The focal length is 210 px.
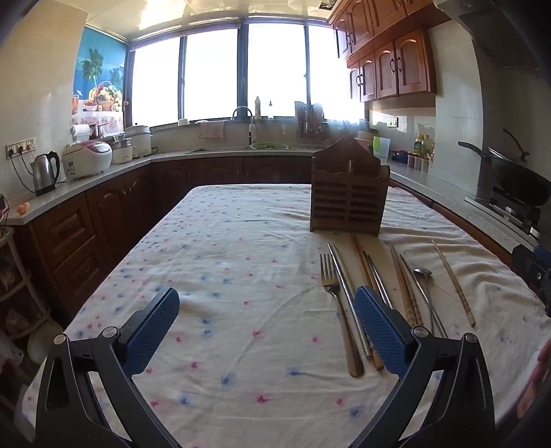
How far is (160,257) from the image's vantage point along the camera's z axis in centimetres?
34.6

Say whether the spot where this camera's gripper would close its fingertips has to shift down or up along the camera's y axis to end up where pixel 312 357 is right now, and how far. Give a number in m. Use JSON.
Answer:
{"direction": "down", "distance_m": 0.084}

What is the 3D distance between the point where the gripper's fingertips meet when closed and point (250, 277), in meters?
0.173

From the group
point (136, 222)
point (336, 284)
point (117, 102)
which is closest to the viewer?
point (336, 284)

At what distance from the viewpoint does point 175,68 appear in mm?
1764

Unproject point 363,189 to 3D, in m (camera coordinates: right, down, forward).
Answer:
(0.180, -0.067, 0.355)

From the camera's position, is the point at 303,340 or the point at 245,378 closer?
the point at 245,378

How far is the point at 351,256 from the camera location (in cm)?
34.6

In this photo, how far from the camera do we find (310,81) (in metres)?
1.837

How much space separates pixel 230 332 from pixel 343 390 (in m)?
0.124

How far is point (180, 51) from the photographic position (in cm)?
167.0

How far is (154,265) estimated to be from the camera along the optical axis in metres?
0.321

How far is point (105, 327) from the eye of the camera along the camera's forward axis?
175 mm

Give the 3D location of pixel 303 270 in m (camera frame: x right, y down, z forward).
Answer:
(0.057, 0.067, 0.314)

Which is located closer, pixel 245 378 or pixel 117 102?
pixel 245 378

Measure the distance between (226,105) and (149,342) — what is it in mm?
2319

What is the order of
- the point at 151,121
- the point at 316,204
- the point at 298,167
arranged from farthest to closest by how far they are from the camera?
1. the point at 151,121
2. the point at 298,167
3. the point at 316,204

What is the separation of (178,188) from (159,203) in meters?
0.210

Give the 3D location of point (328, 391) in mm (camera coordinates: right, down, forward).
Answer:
(50, 132, 126)

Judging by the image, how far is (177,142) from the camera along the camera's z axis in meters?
1.916

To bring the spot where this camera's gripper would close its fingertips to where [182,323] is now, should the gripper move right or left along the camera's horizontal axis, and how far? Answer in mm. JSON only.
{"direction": "left", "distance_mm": 91}

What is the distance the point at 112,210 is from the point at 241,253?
39.87 inches

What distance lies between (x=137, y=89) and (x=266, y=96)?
61.14 inches

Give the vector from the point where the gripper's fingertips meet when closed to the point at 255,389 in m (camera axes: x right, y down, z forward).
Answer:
(-0.008, 0.096, 0.003)

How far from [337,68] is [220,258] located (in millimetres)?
2219

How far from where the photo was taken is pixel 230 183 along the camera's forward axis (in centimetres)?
146.2

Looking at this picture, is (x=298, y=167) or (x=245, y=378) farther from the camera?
(x=298, y=167)
